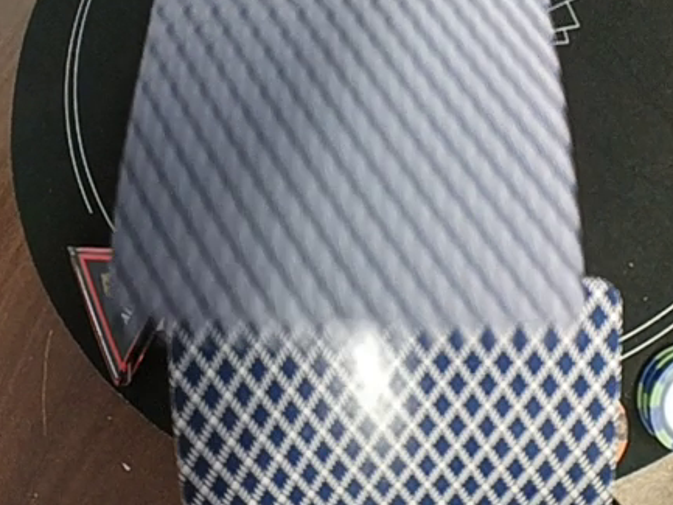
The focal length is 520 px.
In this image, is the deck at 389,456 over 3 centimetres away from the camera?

yes

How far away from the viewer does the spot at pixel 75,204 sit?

24.3 centimetres

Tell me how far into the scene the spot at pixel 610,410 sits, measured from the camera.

6.1 centimetres

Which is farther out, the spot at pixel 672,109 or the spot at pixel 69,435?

the spot at pixel 69,435

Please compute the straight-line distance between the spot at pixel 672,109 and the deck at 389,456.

19.5 centimetres

